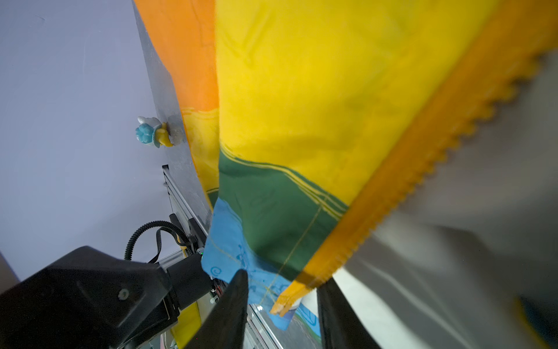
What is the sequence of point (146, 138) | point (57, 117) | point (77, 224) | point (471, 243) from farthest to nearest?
point (77, 224) > point (57, 117) > point (146, 138) > point (471, 243)

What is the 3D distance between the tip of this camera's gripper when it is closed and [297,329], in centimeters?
10.2

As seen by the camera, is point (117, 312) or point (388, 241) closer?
point (388, 241)

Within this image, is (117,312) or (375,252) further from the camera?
(117,312)

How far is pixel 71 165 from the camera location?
405 mm

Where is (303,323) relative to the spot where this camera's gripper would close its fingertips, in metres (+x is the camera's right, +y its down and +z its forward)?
(0.018, 0.063, 0.058)

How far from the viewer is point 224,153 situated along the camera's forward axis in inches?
3.86

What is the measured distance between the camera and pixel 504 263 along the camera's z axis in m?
0.05

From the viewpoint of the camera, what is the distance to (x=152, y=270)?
114mm

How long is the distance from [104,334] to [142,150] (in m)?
0.43

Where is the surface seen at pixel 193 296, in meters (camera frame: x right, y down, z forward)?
(-0.131, 0.178, 0.290)

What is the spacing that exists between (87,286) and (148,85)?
0.42 m

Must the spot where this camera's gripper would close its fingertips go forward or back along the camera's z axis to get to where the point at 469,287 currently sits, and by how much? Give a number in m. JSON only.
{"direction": "back", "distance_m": 0.034}

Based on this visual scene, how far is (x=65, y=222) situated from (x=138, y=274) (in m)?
0.51

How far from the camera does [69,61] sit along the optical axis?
34.9 centimetres

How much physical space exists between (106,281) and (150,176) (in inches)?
17.99

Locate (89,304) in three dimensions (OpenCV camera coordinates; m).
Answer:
(-0.121, 0.080, 0.123)

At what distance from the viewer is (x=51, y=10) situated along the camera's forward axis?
0.32 m

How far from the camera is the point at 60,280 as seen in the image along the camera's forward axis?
0.12m

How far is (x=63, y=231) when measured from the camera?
0.44 m

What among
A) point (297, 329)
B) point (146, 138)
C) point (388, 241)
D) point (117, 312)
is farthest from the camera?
point (146, 138)

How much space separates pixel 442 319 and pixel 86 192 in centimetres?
61.8

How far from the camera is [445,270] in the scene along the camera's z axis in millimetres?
64

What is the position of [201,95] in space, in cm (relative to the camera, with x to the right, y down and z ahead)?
(-4.1, -3.5, 9.9)

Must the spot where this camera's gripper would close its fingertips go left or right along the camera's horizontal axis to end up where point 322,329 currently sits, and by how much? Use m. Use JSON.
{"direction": "right", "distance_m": 0.019}

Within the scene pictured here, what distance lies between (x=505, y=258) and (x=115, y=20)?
1.818 ft
